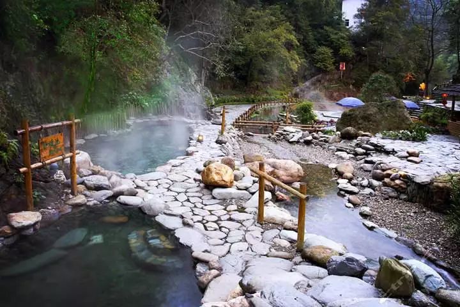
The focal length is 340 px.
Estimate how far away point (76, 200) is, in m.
6.07
